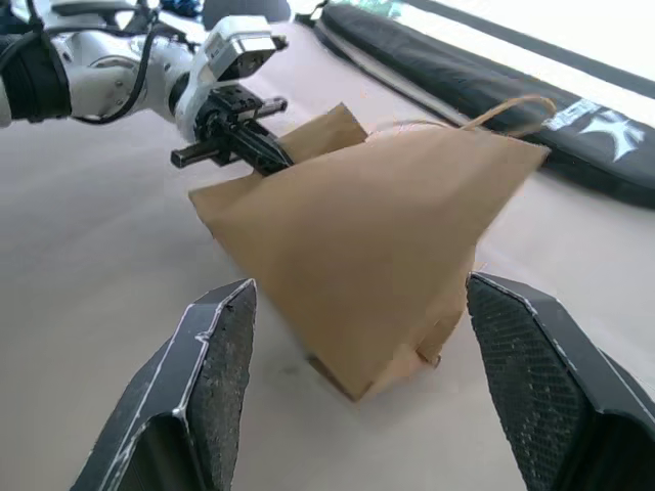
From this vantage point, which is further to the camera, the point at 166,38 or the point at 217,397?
the point at 166,38

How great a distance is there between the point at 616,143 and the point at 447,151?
16.58 inches

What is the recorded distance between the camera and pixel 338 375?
0.224m

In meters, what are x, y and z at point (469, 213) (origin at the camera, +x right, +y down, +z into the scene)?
(0.071, -0.017, 0.198)

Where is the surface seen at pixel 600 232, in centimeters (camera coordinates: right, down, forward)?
(29.4, -1.6, 42.7)

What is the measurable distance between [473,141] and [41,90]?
0.984 feet

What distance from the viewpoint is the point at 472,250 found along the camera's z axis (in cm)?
19.5

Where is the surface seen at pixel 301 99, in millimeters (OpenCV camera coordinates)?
(-30, -204, 558)

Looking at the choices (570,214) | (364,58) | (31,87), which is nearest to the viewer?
(31,87)

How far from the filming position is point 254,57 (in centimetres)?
30.9

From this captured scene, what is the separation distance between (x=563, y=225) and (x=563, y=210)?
0.031m

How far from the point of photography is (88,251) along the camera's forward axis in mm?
323

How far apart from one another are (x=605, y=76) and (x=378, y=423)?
2.644ft

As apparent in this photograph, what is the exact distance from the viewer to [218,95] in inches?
12.61

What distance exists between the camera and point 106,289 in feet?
0.979

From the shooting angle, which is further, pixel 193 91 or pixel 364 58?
pixel 364 58

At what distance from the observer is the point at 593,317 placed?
1.109 feet

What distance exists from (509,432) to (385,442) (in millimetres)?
179

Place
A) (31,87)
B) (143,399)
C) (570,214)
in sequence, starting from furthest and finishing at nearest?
(570,214) > (31,87) > (143,399)

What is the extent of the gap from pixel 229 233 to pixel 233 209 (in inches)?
0.75

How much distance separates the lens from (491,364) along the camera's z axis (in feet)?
0.297

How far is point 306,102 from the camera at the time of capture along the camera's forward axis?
552 mm
